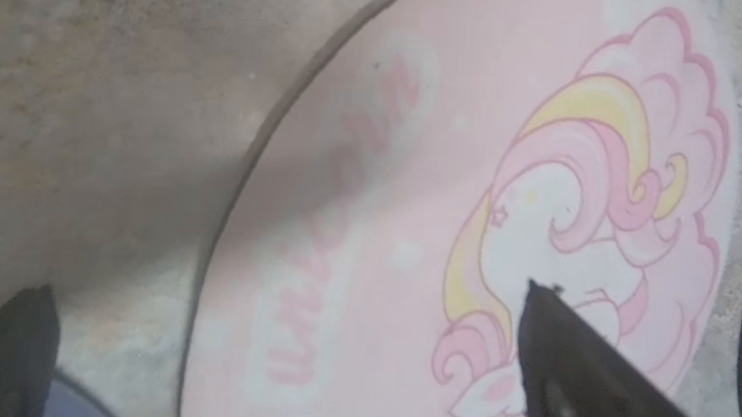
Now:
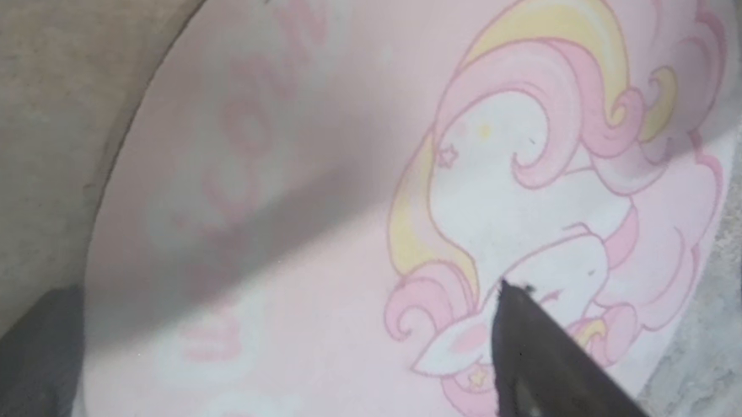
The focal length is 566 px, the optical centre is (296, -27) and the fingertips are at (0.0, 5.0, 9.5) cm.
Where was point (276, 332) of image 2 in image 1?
[343, 362]
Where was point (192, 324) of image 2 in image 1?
[277, 346]
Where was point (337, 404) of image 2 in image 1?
out of view
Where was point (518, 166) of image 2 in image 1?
[555, 231]
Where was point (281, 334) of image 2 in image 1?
[347, 365]
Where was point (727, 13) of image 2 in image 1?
[731, 110]
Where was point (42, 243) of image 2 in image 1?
[195, 259]
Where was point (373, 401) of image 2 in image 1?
out of view
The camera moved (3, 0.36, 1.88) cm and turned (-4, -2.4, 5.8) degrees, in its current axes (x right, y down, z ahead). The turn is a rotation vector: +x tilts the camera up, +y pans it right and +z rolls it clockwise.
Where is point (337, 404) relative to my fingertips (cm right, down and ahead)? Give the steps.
Same point in image 1: out of view, so can't triangulate
Depth: about 12.2 cm
Right of the camera: about 0.9 cm
Down from the camera: about 8.7 cm
Offset = (right, down, depth) - fingertips = (0.9, 8.7, 12.2) - (0.0, 5.0, 9.5) = (0.9, 3.7, 2.7) cm
Would closing now pinch that exact spot? no
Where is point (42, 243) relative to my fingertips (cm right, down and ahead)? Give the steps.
Same point in image 1: (195, 259)
Lens distortion: small
Without the rotation = (195, 259) rotated by (4, 2.4, -5.8) degrees = (248, 217)
Shift in x = 248 - 42 = 206 px
Pixels from centre = 248 - 296 = -48 px
Depth = (focal length * move right - pixels from centre * move ahead) / shift = (566 * 3 - (-48) * 1.88) / 206 = (1698 - (-90.24)) / 206 = 1788.24 / 206 = 8.7 cm
Right of the camera: about -3.9 cm
Down from the camera: about 3.9 cm
Offset = (right, down, depth) - fingertips = (-3.9, 3.9, 8.7) - (0.0, 5.0, 9.5) = (-3.9, -1.1, -0.8) cm
Would closing now pinch that exact spot? maybe
